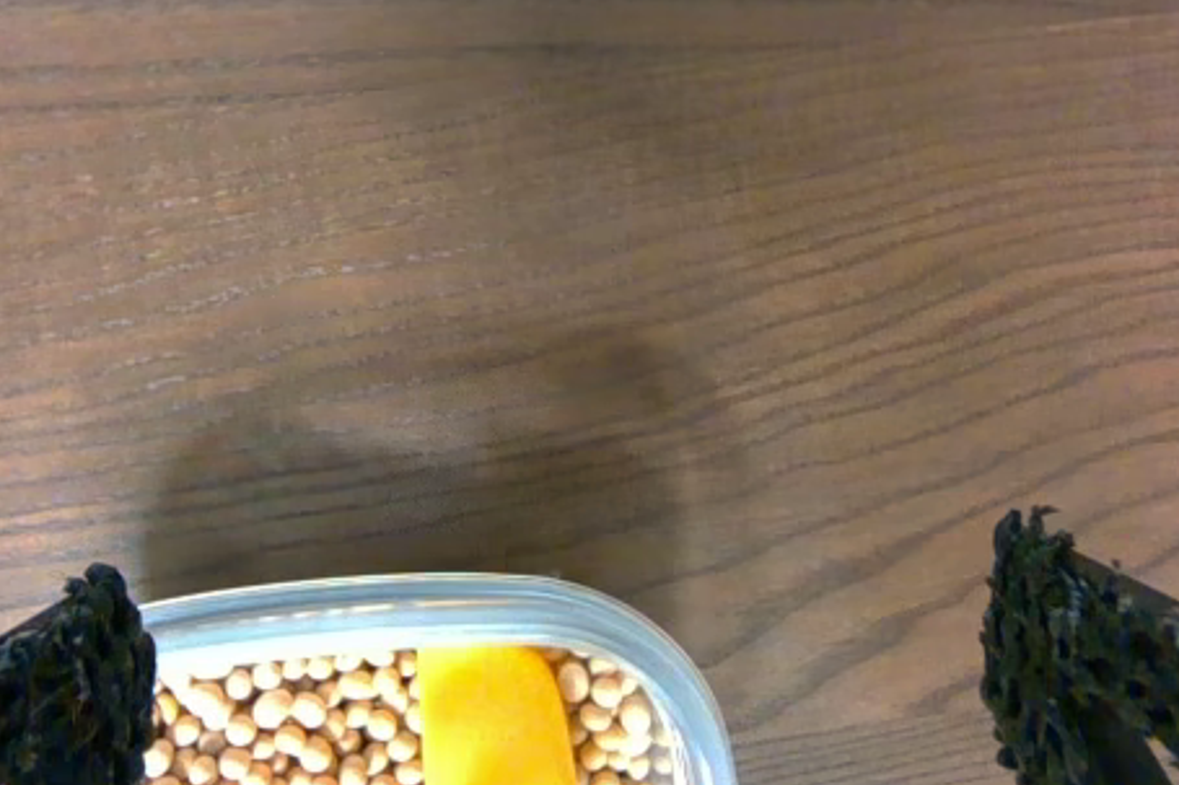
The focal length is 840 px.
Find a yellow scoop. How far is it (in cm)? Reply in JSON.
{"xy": [493, 716], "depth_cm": 16.6}
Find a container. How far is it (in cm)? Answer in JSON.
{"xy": [413, 610], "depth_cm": 16.0}
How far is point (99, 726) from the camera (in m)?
0.09
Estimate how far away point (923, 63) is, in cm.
23.5
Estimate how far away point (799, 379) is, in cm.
23.3
